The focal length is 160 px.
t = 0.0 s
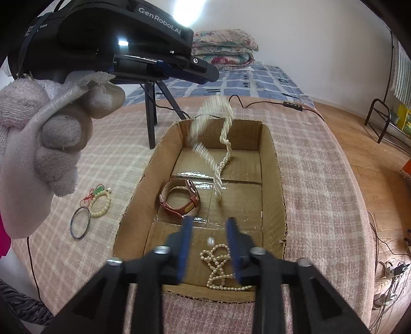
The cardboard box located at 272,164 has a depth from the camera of twenty centimetres.
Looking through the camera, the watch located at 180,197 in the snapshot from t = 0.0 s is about twenty-four centimetres away.
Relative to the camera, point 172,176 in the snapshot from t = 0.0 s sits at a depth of twenty-seven centimetres.
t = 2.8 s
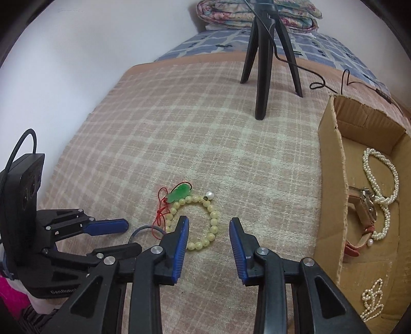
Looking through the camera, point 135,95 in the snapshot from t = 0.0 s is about seventy-five centimetres away.
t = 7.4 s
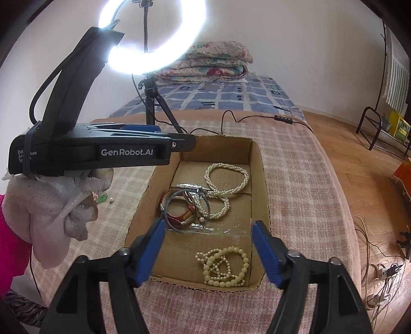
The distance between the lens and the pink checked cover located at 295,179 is thirty centimetres.
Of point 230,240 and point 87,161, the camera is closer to point 87,161.
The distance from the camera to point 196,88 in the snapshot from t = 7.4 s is eighty-seven centimetres.
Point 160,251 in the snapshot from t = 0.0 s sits eight centimetres from the camera.
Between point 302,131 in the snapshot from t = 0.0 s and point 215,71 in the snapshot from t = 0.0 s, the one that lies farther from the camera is point 302,131 in the snapshot from t = 0.0 s.
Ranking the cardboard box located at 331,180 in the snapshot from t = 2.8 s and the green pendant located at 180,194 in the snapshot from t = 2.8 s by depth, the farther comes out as the green pendant.
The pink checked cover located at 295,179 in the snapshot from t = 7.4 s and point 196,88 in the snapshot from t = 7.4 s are eighty-four centimetres apart.
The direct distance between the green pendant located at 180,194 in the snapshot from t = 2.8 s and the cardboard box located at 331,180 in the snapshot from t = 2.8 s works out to sixteen centimetres.
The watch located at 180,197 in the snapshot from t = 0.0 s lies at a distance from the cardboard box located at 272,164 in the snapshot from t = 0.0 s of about fifteen centimetres.
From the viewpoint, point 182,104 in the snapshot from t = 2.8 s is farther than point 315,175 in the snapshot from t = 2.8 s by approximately eleven centimetres.
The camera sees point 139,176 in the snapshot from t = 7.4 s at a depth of thirty-four centimetres.
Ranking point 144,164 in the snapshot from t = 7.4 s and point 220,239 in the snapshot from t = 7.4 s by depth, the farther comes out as point 220,239 in the snapshot from t = 7.4 s.
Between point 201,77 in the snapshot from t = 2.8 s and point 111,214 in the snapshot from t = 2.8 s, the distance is thirty-two centimetres.
